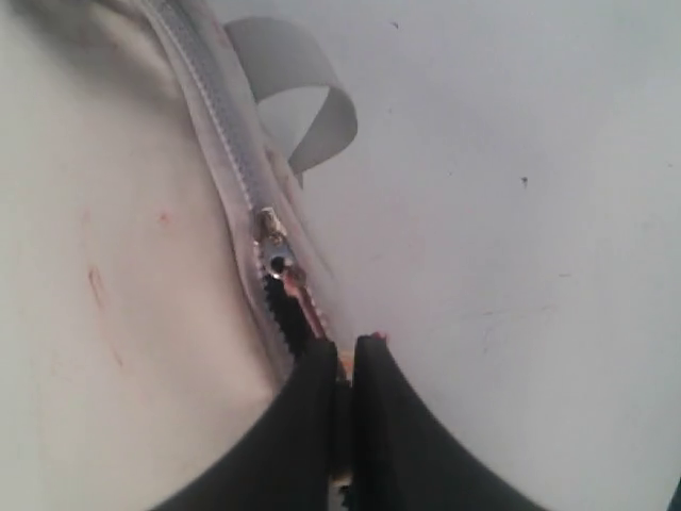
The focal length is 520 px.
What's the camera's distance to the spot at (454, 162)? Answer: Around 313 mm.
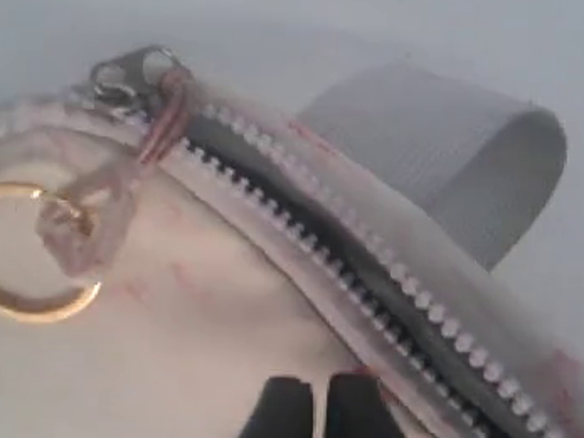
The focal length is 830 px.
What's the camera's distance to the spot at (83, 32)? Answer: Around 258 mm.
